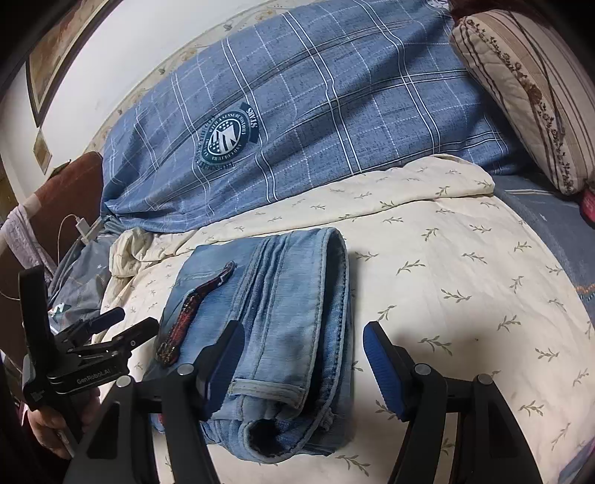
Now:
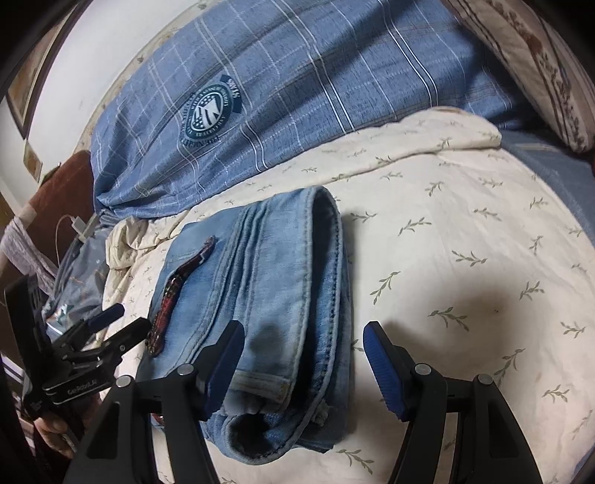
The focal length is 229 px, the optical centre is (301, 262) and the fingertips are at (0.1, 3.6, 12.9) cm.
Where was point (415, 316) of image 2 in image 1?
[407, 343]
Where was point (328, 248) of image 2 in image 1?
[336, 282]
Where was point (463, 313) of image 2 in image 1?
[448, 341]
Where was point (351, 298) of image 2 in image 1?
[353, 325]
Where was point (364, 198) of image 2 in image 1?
[368, 239]
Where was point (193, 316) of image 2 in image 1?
[211, 332]
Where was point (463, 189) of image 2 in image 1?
[456, 235]
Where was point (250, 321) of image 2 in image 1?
[267, 340]
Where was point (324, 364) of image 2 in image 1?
[331, 379]
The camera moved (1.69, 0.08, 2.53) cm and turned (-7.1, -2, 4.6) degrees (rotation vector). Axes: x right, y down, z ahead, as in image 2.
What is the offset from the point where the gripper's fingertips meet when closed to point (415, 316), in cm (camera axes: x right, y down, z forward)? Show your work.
In image 1: (407, 343)
Lens distortion: too large to triangulate
Estimated depth: about 12.4 cm
Right of the camera: about 7.0 cm
Down from the camera: about 3.3 cm
From the fingertips = (right, down, depth) - fingertips = (7.0, 3.3, 12.4) - (0.1, 3.6, 12.9) = (6.9, -0.3, -0.5) cm
Between the fingers? no
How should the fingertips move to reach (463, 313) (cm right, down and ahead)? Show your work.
In image 1: (448, 341)
Lens distortion: too large to triangulate
Estimated depth: about 11.0 cm
Right of the camera: about 9.8 cm
Down from the camera: about 3.1 cm
From the fingertips = (right, down, depth) - fingertips = (9.8, 3.1, 11.0) - (0.1, 3.6, 12.9) = (9.7, -0.5, -1.9) cm
Between the fingers? no
